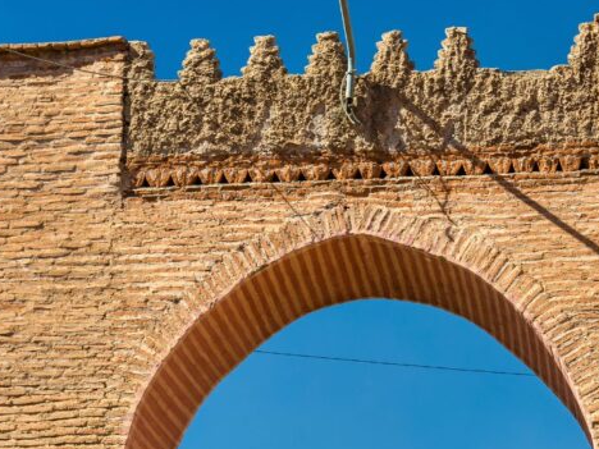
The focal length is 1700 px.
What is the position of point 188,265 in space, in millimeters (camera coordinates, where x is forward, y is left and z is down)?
(8557, 553, 205)

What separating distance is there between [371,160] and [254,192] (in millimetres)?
621

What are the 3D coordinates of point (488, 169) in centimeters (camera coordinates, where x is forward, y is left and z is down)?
(858, -95, -28)

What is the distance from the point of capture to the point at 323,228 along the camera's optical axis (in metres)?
8.53

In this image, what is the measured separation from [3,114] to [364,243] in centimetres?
205

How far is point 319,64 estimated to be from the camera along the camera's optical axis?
8.89 meters

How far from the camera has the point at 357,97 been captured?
877cm

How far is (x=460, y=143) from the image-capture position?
28.4ft

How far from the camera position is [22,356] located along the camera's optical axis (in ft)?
27.9

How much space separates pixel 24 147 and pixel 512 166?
2.54 m

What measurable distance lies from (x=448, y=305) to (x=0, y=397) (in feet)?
7.79

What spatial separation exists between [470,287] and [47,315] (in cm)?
212

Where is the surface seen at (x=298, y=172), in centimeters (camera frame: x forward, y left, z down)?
(869, 0, -27)

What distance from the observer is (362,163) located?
341 inches

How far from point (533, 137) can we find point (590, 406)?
143 centimetres

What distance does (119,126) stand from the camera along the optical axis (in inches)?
351

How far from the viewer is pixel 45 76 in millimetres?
9082

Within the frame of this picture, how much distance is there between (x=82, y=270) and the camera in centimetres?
862
